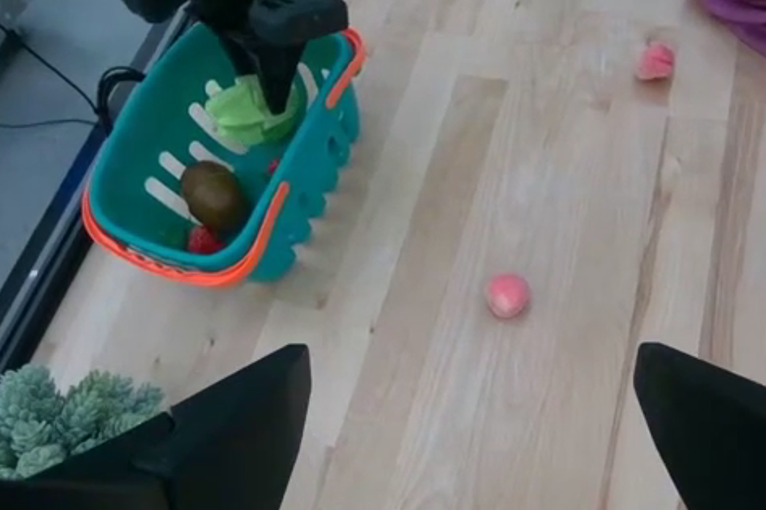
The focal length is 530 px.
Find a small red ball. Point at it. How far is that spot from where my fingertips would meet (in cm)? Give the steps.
Where the fingertips would meet: at (478, 371), depth ≈ 11.0 cm
Small red ball: at (507, 285), depth ≈ 38.5 cm
Forward = object depth - fingertip depth = 38.5 - 11.0 = 27.5 cm
Right of the fingertips ≈ 4.7 cm
Down from the fingertips ≈ -1.5 cm
Total distance = sqrt(forward^2 + right^2 + down^2) = sqrt(27.5^2 + 4.7^2 + (-1.5)^2) = 27.9 cm
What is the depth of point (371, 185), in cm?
46.4
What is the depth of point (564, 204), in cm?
42.5
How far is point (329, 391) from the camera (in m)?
0.405
